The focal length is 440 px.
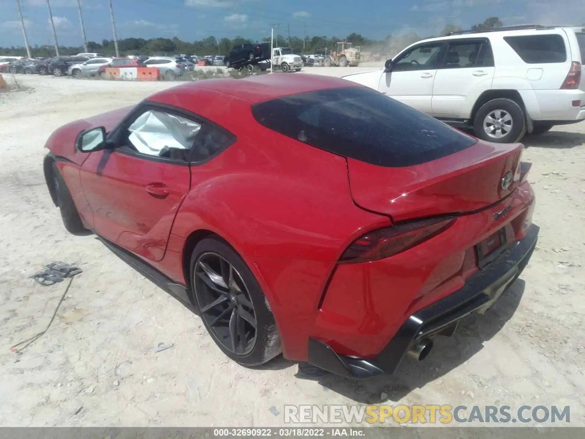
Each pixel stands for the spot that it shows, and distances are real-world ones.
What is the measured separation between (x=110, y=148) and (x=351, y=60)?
43453 mm

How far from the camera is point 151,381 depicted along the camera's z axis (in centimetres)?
261

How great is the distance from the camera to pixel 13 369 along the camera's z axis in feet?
9.00

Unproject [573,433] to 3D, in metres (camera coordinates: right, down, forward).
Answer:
(1.37, 1.04, 2.13)

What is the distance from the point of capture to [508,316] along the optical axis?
2.96 meters

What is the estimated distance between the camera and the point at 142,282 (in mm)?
3689

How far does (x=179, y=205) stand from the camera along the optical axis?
2682 mm

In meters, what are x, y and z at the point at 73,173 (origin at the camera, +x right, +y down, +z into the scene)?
(-1.95, -0.41, 3.92)

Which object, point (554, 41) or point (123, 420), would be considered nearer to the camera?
point (123, 420)

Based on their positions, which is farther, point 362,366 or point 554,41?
point 554,41

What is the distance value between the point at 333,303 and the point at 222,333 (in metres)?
1.02

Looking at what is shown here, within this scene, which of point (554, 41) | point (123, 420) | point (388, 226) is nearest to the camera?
point (388, 226)

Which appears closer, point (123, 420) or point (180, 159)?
point (123, 420)

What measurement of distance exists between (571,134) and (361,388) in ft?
25.7

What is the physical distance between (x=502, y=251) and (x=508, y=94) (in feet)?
18.6

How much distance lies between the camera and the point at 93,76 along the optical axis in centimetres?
3253

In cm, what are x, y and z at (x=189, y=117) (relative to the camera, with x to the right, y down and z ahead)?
(-67, -66, 285)

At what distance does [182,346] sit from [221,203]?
112 centimetres

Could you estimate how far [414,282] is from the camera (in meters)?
1.92

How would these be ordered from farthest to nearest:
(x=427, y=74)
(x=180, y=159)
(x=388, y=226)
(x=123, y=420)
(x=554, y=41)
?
(x=427, y=74) → (x=554, y=41) → (x=180, y=159) → (x=123, y=420) → (x=388, y=226)

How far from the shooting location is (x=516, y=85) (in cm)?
697

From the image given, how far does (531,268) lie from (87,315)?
11.4ft

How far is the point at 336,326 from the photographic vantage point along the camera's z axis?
2045mm
